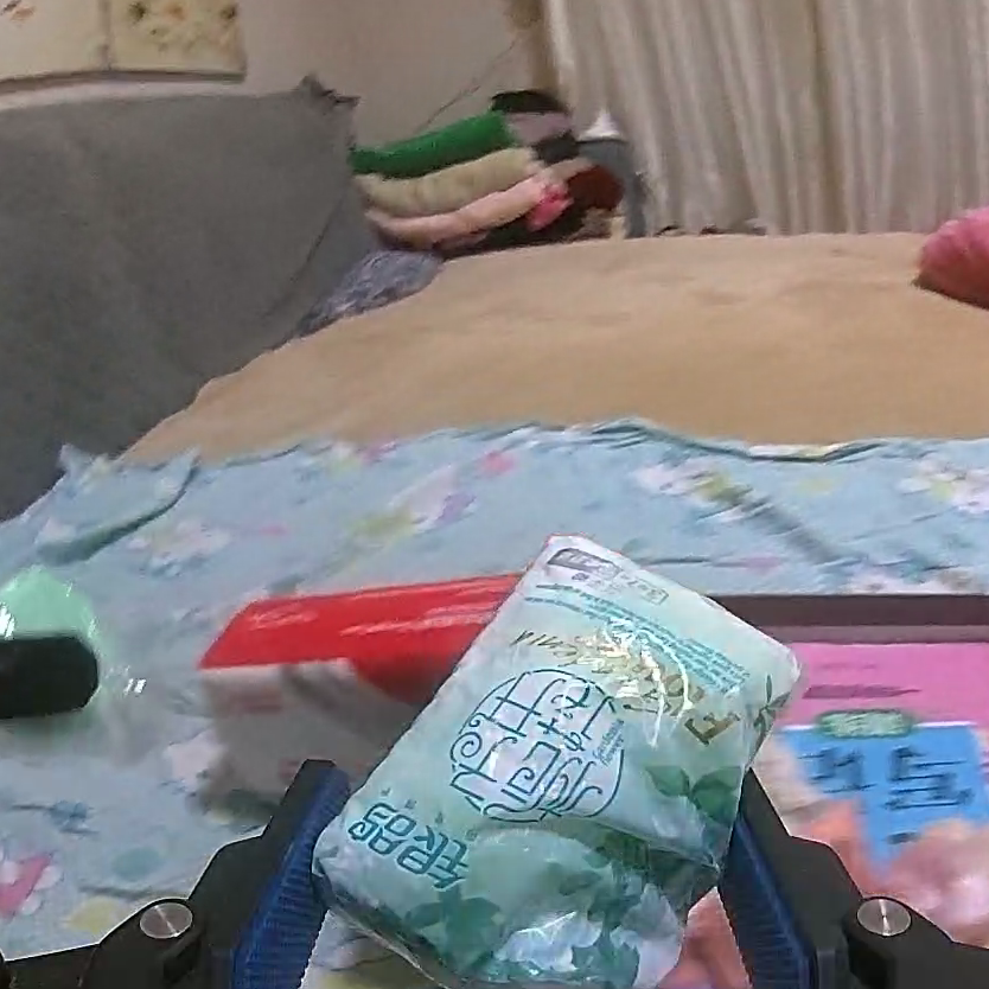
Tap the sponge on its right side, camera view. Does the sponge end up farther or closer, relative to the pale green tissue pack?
Farther.
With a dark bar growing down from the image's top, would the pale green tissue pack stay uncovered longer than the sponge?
Yes.
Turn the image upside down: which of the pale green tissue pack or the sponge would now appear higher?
The pale green tissue pack.
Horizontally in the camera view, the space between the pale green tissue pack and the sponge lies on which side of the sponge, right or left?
Right.
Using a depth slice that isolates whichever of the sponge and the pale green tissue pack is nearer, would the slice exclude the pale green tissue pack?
No.
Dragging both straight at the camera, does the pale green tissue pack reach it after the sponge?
No.
